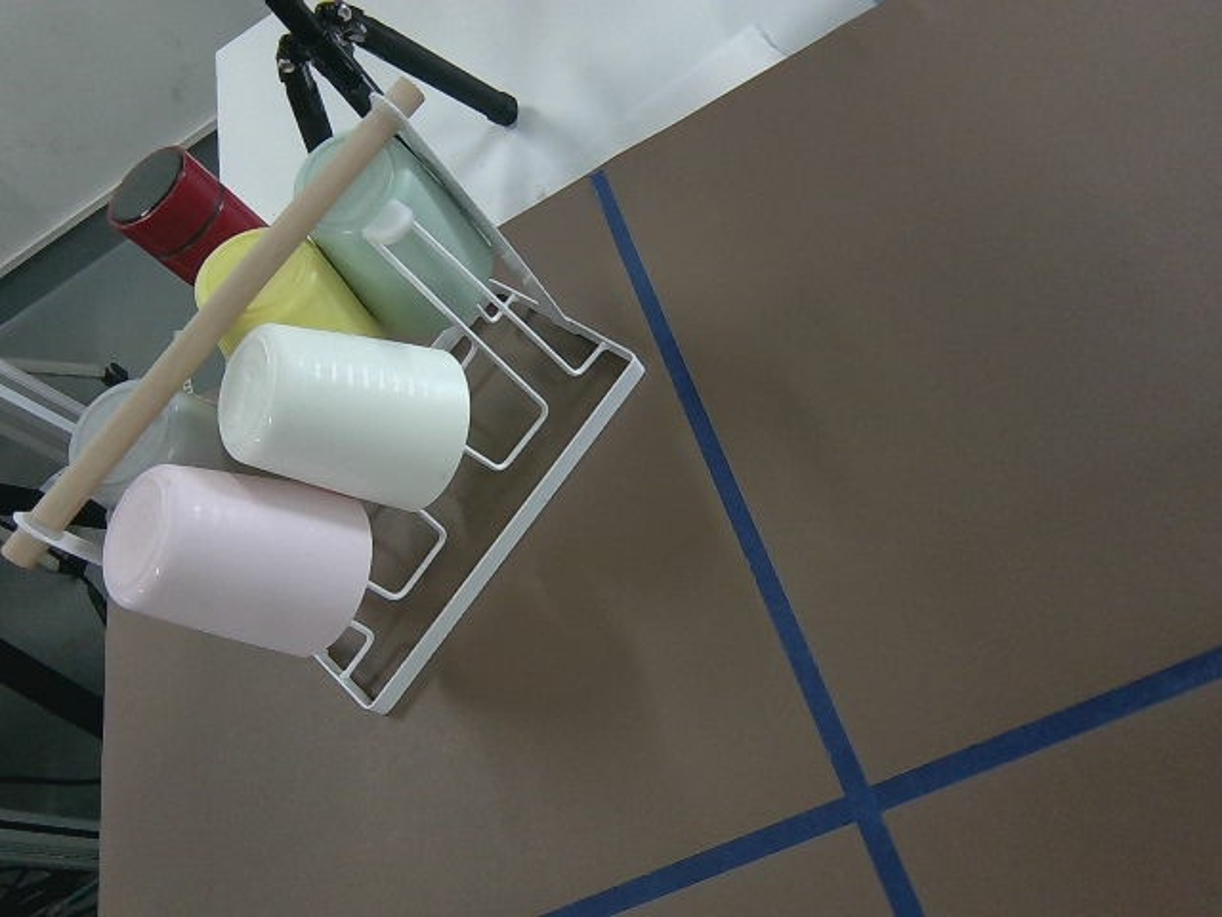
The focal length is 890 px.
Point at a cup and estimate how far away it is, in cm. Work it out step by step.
Position in the image: (363, 419)
Edge pixels: (222, 390), (464, 438)
Apparent size = sqrt((464 - 222)^2 + (438 - 390)^2) = 247 px
Actual size: about 9.9 cm
Depth = focal length * actual size / apparent size = 890 * 9.9 / 247 = 35.7 cm
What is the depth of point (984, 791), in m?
0.328
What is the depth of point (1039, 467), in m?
0.370
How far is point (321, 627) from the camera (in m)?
0.372
